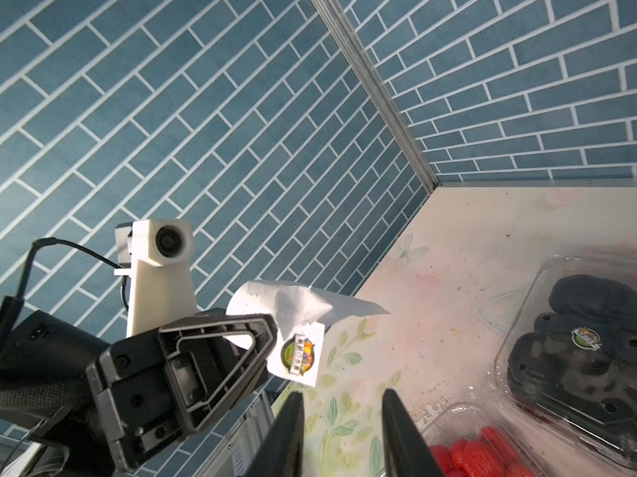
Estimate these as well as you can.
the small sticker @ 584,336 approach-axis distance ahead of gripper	15.2 cm
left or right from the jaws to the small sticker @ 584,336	right
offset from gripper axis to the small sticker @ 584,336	25.9 cm right / 11.6 cm down
